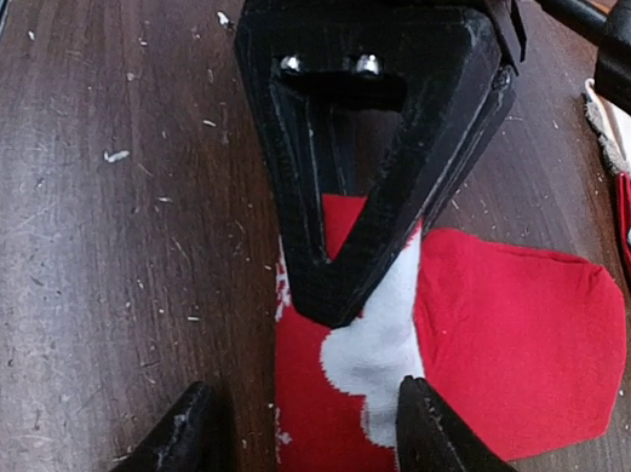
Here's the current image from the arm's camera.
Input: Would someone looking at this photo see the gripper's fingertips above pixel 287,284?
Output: No.
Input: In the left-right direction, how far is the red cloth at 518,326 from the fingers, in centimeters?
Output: Right 8.2 cm.
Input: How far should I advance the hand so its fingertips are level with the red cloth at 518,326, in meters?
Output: 0.041 m.
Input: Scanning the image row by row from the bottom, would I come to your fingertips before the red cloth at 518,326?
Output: Yes.
